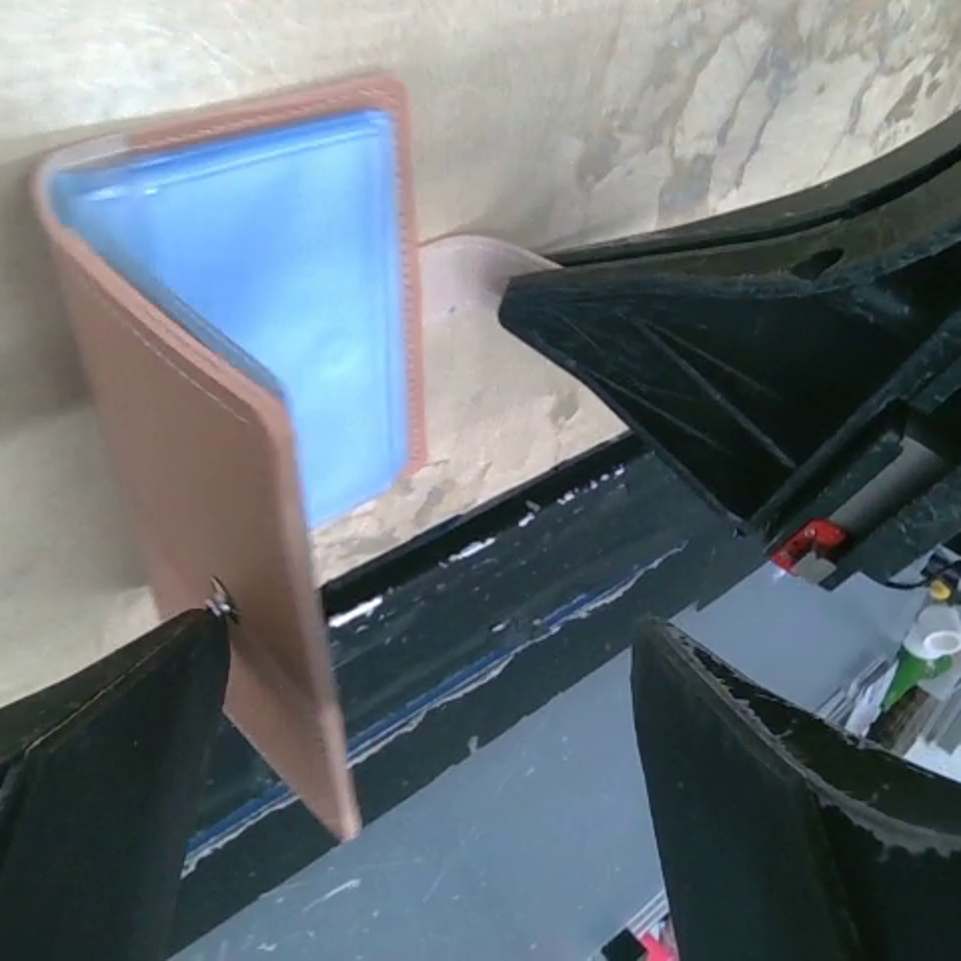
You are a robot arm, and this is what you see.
The TCP must translate sideways to align with the card holder at (225, 219), by thirty-eight millimetres to the left.
Only counting the approach direction, the card holder at (225, 219) is forward of the fingertip plane by sixty-five millimetres.
